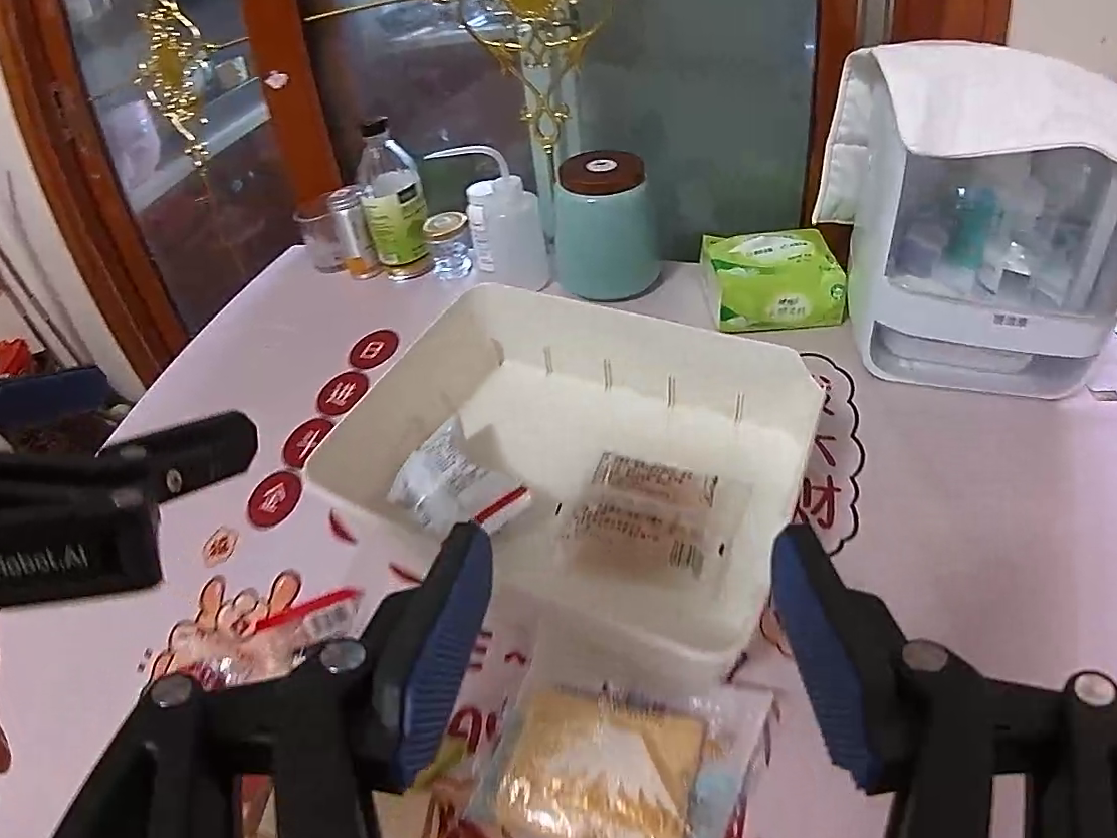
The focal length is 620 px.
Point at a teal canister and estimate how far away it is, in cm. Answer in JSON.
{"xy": [604, 226], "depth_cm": 58.8}
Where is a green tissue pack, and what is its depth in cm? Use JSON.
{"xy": [769, 277], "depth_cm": 56.4}
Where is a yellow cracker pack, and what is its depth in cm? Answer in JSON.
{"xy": [599, 773], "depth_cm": 28.5}
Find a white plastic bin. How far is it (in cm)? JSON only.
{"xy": [729, 376], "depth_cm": 48.1}
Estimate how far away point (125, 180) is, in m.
0.87
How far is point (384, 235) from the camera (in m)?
0.66
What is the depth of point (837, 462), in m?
0.47
